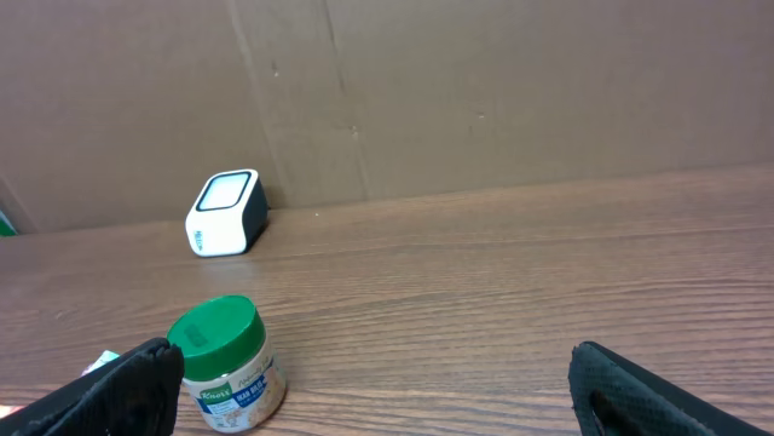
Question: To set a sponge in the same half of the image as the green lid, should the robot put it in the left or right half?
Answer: left

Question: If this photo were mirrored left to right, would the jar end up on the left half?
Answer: no

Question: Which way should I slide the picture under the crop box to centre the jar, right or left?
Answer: right

